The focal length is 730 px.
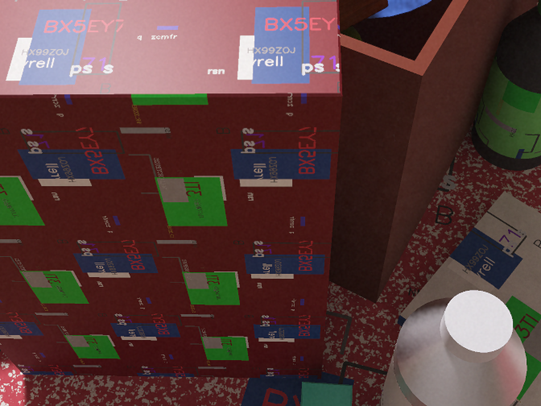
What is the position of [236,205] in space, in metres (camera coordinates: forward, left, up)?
(0.292, 0.014, -0.001)

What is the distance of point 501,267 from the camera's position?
0.486 m

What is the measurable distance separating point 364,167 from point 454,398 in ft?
0.393

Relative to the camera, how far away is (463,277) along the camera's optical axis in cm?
48.3

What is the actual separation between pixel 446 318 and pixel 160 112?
0.543ft

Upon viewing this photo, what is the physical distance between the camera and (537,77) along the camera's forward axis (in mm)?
461

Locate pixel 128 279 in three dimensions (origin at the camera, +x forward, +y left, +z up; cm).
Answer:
(35.0, 6.8, -3.7)

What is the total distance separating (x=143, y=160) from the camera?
268mm

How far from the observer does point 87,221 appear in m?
0.306

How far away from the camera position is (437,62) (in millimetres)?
321

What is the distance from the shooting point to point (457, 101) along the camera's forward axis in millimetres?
435

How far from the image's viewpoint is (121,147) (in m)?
0.261

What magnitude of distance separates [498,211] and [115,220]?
303 mm

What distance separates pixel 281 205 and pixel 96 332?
16.8cm

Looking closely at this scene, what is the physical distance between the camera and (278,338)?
40.7 centimetres

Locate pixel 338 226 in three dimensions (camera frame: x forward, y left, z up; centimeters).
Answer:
(43.5, -4.0, -1.4)
